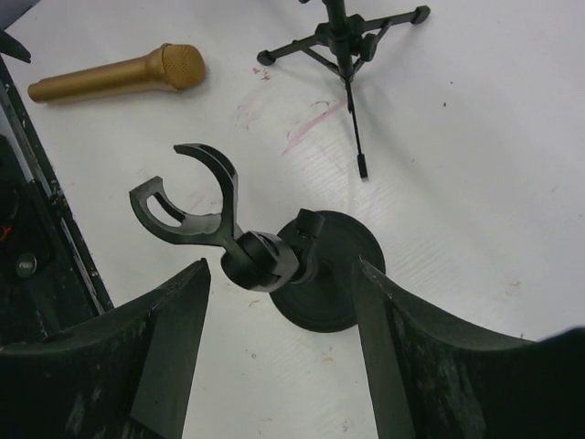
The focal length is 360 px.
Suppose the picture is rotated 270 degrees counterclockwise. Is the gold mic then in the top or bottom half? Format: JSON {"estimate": "top"}
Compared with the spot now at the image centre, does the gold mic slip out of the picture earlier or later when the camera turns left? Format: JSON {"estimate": "later"}
